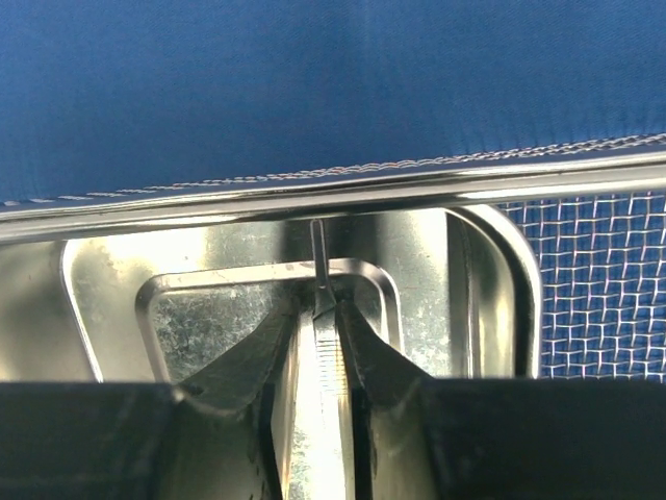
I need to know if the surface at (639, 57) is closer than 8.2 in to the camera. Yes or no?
yes
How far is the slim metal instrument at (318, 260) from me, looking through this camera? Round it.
about 6 in
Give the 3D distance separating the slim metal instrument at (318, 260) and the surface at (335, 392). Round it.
about 2 in
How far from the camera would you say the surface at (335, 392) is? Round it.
about 6 in
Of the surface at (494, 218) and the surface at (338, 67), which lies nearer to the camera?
the surface at (494, 218)
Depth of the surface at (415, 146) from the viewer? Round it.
about 5 in
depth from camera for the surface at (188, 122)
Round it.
about 6 in
